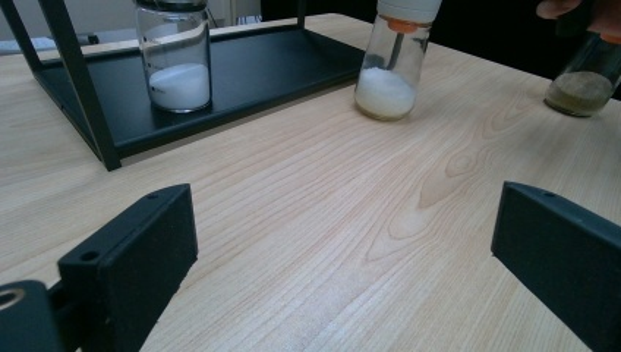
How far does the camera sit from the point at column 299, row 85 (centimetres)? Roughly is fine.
It's about 36 cm away.
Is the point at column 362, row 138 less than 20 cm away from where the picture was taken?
No
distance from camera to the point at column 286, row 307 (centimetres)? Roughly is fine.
Approximately 17 cm.
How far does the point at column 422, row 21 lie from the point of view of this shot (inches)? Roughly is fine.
It's 11 in away.
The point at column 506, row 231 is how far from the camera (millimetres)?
I'd estimate 93 mm.
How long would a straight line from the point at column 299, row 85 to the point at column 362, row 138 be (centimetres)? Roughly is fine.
Just about 10 cm.
